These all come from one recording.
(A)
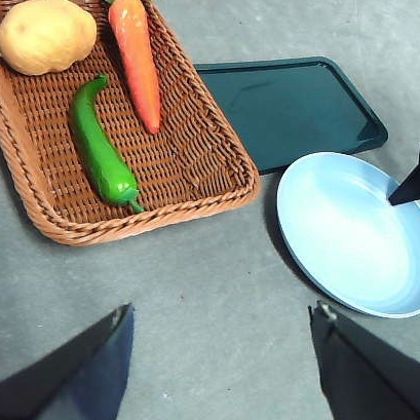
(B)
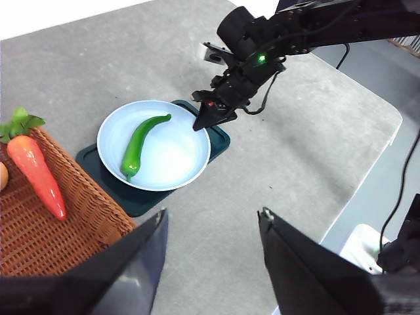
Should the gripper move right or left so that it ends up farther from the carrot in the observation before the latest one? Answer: right
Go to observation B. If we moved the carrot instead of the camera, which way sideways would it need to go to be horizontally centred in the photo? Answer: right
